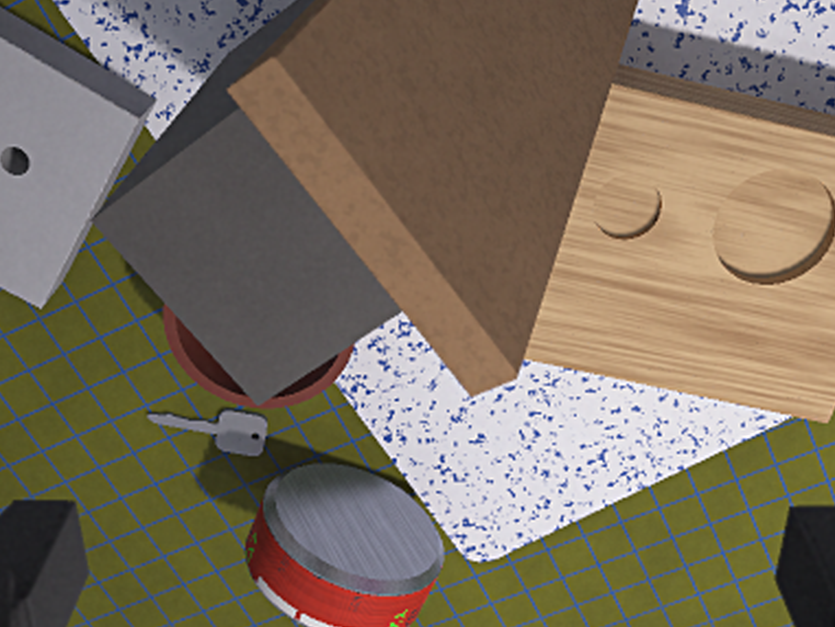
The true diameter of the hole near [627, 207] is 2.6 centimeters.
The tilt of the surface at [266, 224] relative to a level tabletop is 0 deg.
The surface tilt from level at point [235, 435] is 0 deg.
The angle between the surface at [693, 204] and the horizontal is 0 deg.
